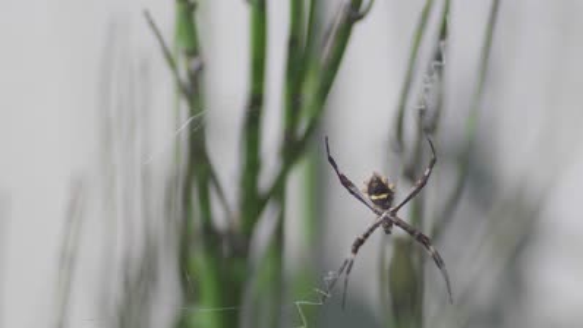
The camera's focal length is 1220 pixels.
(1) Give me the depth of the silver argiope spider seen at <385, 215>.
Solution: 26.9 cm.
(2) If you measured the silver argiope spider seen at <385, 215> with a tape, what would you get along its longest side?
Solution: 4.4 cm.
